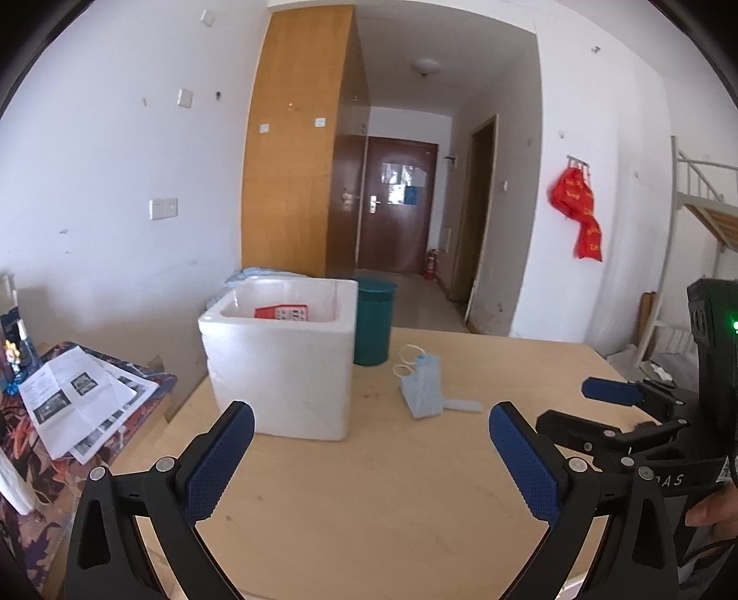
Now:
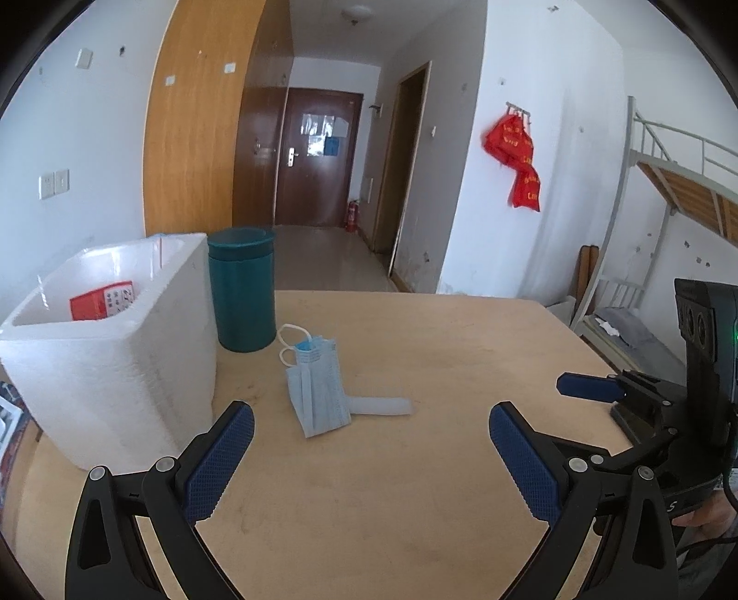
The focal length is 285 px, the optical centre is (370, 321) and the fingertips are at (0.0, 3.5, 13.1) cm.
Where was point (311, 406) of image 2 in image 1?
[422, 396]
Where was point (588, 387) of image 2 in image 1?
[610, 391]
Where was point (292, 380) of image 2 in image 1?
[406, 383]
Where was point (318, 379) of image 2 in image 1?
[428, 381]
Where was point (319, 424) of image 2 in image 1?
[424, 411]
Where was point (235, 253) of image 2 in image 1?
[372, 296]
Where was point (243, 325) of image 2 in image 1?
[368, 346]
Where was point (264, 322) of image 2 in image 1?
[380, 347]
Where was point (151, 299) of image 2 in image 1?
[351, 318]
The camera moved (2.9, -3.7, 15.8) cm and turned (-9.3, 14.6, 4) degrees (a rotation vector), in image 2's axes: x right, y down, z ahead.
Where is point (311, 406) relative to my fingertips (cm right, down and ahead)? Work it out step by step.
Match in image 1: (422, 396)
Lens distortion: small
Corrected for the turn = (422, 396) rotated by (9.3, -14.6, -4) degrees = (352, 346)
Parallax in y = 346 - 406 = -60 px
Pixels from centre = 346 - 321 = 25 px
Depth = (focal length * move down - pixels from centre * move ahead) / parallax = (285 * (-3.7) - 25 * 15.8) / (-60) = (-1054.5 - 395) / (-60) = -1449.5 / (-60) = 24.2 cm
Right of the camera ~ -5.2 cm
Down from the camera ~ 7.6 cm
From the fingertips = (right, down, depth) - fingertips = (-5.2, 7.6, 24.2) - (0.0, 3.5, 13.1) = (-5.2, 4.1, 11.1) cm
Between the fingers? no
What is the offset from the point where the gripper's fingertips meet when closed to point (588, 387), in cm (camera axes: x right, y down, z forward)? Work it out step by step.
Match in image 1: (610, 391)
Lens distortion: too large to triangulate
Estimated depth ~ 16.7 cm
Right of the camera ~ 16.8 cm
Down from the camera ~ 5.1 cm
From the fingertips = (right, down, depth) - fingertips = (16.8, 5.1, 16.7) - (0.0, 3.5, 13.1) = (16.8, 1.6, 3.6) cm
Between the fingers? no
